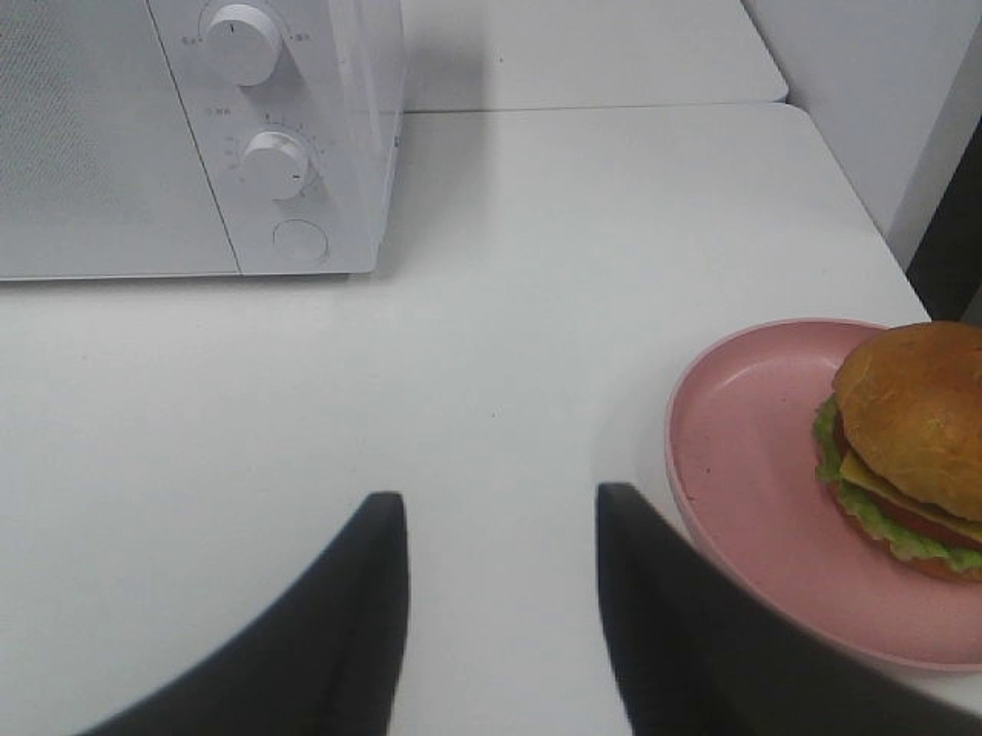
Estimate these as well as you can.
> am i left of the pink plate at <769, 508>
yes
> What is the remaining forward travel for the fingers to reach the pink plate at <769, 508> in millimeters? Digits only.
235
